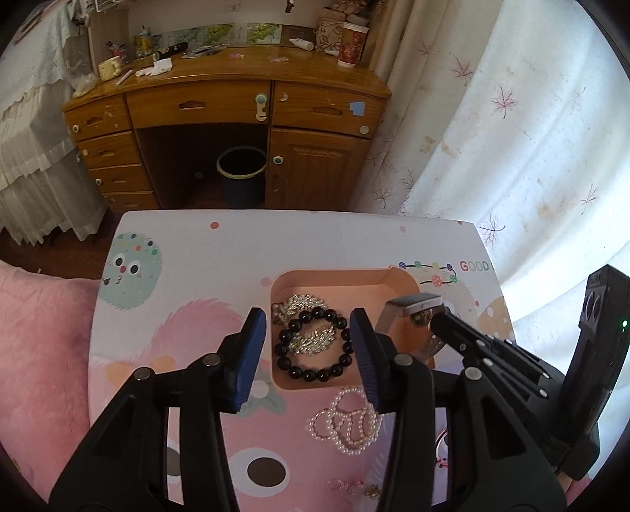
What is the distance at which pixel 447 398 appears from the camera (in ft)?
0.204

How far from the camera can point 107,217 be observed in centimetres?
97.1

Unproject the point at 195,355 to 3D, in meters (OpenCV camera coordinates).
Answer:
(-0.130, 0.122, 0.235)

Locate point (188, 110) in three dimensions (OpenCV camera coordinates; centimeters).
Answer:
(-37.3, -42.6, 59.5)

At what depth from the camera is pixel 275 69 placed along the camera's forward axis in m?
0.562

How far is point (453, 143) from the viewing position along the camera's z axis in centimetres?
37.9

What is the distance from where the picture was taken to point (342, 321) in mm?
270

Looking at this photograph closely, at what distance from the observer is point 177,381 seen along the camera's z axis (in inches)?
2.66

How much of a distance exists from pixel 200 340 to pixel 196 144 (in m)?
1.135

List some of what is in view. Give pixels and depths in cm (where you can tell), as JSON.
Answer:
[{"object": "pearl strands", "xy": [349, 422]}, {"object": "black bead bracelet", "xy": [315, 347]}, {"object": "desk", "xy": [189, 252], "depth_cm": 30.2}]

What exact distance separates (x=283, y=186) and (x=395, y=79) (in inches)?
22.15

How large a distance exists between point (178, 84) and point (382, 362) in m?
0.793

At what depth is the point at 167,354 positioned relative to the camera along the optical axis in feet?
0.748

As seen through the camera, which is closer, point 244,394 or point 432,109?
point 244,394

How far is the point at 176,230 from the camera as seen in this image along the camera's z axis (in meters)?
0.316

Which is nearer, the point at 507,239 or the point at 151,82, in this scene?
the point at 507,239

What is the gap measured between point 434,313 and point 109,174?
1.164 metres

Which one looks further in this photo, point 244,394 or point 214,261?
point 214,261
